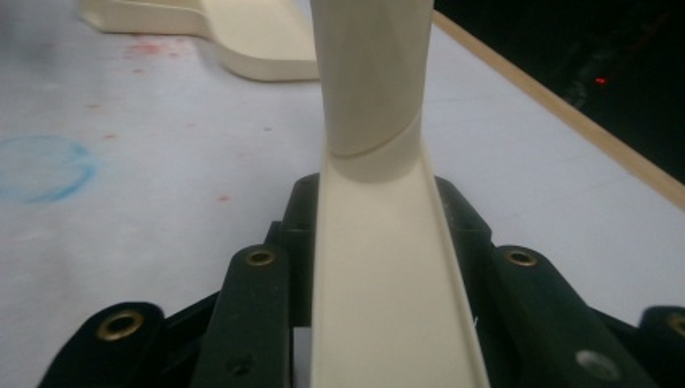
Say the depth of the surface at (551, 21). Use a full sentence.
Seen from the camera, the surface at (551, 21) lies at a depth of 1188mm.

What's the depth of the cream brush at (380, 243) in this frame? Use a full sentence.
The camera's distance to the cream brush at (380, 243) comes out to 80mm.

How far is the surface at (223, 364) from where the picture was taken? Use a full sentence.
Along the camera's viewing axis, the surface at (223, 364) is 49mm out.

